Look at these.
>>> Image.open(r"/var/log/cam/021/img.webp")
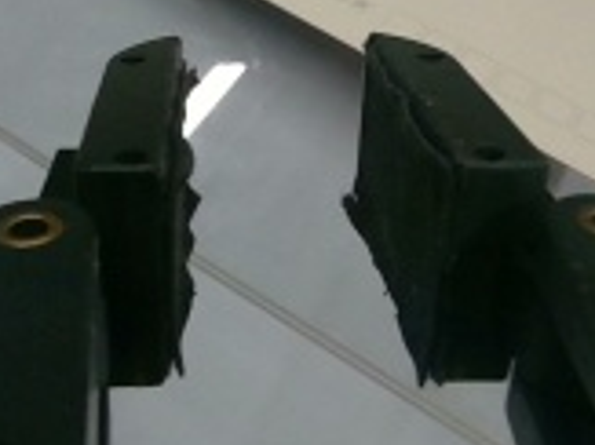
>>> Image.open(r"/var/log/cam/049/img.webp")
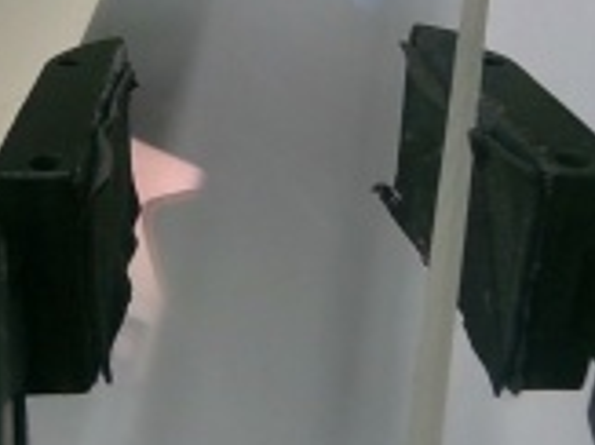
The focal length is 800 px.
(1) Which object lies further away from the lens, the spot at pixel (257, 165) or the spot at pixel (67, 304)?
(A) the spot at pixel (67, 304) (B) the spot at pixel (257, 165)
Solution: (B)
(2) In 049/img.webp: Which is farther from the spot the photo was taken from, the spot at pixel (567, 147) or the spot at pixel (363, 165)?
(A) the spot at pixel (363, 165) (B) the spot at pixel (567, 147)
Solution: (A)
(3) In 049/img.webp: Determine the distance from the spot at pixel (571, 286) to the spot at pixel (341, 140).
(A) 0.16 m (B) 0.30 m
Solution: (A)
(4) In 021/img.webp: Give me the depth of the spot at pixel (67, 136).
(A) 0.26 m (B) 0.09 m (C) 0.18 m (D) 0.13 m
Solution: (C)
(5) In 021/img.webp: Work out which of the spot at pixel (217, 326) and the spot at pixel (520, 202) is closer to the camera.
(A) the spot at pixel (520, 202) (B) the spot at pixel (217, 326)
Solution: (A)
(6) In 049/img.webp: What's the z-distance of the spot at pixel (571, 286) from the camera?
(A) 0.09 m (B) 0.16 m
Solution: (A)
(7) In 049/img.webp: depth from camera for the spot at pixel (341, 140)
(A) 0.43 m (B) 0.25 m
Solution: (B)
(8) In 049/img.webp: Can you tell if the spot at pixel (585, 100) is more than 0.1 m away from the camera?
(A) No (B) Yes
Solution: (B)
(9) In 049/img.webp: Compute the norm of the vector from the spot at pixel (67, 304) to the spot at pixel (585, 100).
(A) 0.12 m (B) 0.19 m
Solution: (B)
